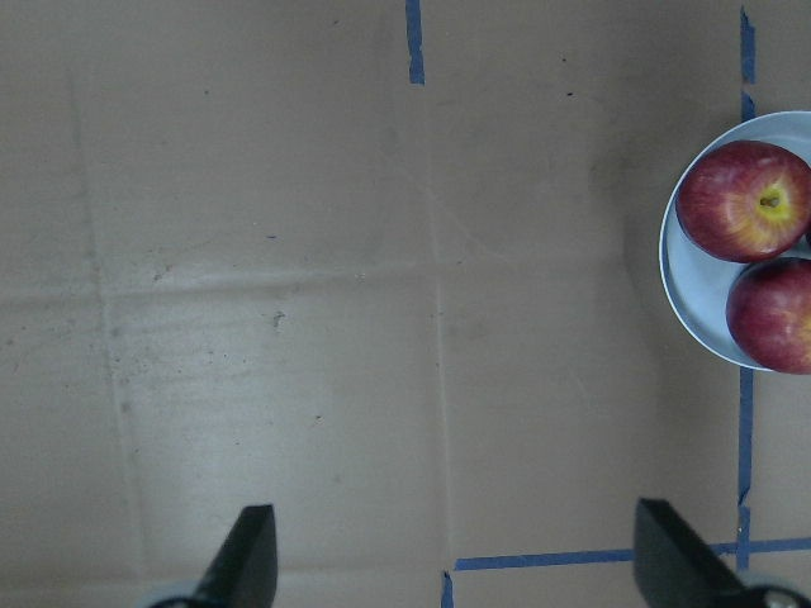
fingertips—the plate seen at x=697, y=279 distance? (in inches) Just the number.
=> 13.5
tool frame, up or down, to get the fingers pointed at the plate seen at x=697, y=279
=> up
